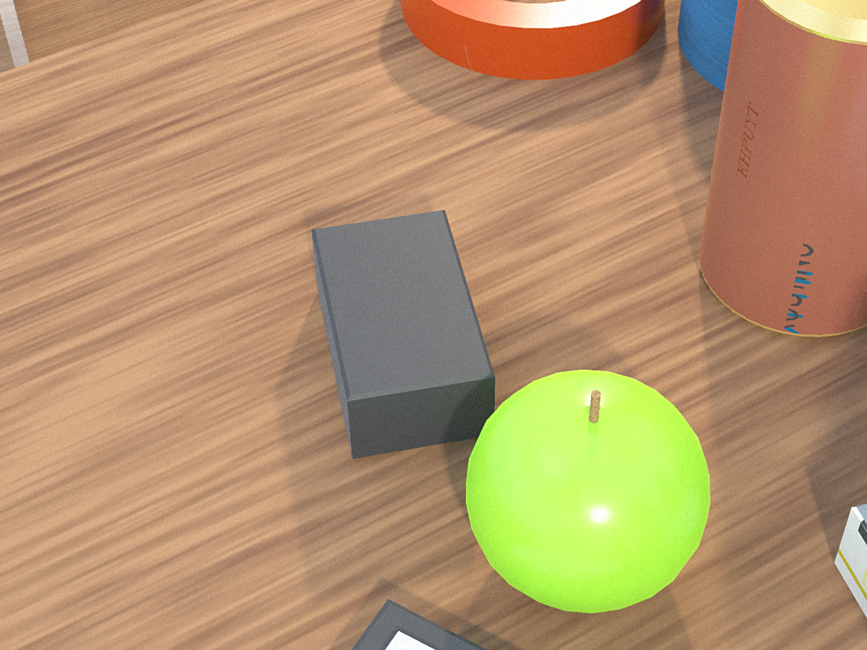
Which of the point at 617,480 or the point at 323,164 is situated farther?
the point at 323,164

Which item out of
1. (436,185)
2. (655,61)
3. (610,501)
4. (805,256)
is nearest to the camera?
(610,501)

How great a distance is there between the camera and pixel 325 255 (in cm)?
47.2

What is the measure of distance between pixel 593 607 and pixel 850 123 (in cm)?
15.0

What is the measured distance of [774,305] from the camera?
0.47 metres

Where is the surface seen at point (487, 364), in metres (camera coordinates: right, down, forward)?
(0.016, 0.011, 0.440)

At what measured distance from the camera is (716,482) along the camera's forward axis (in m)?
0.45

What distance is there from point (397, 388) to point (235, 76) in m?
0.20

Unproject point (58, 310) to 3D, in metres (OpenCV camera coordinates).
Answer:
(-0.123, -0.005, 0.498)

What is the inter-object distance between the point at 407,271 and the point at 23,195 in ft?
0.52

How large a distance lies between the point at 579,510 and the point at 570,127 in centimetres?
21.7

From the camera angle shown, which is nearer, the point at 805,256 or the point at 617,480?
the point at 617,480

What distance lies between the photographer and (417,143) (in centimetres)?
55.2

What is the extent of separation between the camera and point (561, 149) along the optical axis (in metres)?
0.55

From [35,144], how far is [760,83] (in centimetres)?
27.2

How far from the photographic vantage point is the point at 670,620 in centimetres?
41.4

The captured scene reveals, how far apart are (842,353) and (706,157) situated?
0.10m

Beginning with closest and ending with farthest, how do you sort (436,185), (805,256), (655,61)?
(805,256) < (436,185) < (655,61)

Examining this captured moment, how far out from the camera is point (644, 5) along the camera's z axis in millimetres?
573

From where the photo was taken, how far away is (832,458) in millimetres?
451

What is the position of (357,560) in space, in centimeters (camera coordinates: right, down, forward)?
(-2.2, 6.7, 42.9)

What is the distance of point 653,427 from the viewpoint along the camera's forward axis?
387 millimetres

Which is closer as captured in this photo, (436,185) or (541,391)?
(541,391)
